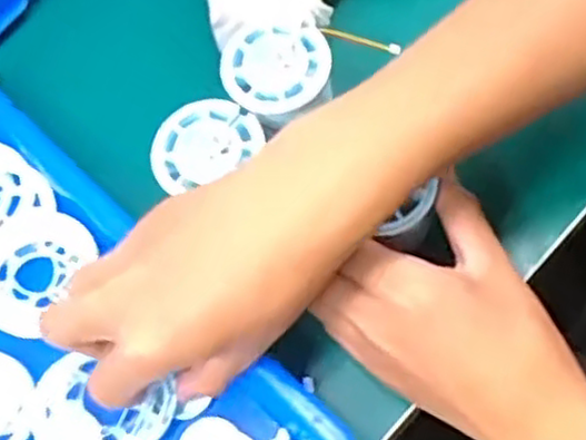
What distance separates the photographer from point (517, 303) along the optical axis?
347 millimetres

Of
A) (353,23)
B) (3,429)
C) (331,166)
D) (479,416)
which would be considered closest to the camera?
(331,166)

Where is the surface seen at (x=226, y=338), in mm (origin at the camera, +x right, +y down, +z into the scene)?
(-27, 48, 320)

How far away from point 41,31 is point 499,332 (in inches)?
13.35

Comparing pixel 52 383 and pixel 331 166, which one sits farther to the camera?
pixel 52 383

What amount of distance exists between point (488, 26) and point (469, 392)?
0.16 meters

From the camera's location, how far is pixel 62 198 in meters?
0.44

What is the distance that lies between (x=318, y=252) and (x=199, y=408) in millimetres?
122

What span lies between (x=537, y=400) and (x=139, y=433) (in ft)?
0.61

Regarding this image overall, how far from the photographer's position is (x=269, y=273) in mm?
318

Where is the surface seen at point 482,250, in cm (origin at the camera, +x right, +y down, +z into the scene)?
(8.7, 1.4, 35.8)

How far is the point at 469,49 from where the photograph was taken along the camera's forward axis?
12.40 inches

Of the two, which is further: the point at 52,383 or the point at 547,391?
the point at 52,383

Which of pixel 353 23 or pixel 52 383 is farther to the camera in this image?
pixel 353 23

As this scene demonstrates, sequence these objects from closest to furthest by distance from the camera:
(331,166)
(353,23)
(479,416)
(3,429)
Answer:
1. (331,166)
2. (479,416)
3. (3,429)
4. (353,23)

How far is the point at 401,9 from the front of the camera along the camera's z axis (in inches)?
17.80

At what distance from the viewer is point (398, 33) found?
1.473 ft

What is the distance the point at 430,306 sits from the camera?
1.103 ft

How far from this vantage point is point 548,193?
1.386 feet

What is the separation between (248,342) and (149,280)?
48mm

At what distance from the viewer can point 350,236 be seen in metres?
0.32

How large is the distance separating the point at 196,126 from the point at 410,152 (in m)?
0.13

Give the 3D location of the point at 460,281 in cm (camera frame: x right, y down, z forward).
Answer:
(7.4, 2.7, 34.4)
